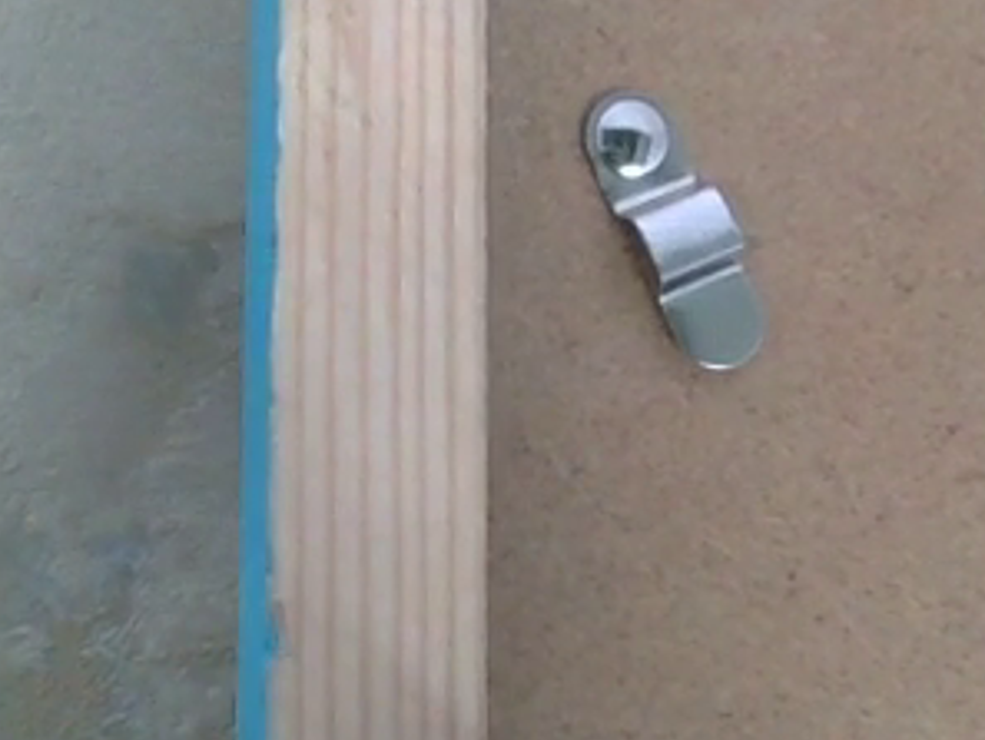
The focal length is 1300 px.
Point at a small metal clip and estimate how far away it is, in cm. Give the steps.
Pixel: (688, 227)
Edge pixels: (614, 95), (746, 359)
Apparent size = sqrt((746 - 614)**2 + (359 - 95)**2) = 295 px
Real size ~ 3.1 cm
Distance = focal length * real size / apparent size = 1300 * 3.1 / 295 = 13.7 cm
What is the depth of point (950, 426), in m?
0.139
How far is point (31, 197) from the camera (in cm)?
12.8
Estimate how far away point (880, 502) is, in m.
0.138
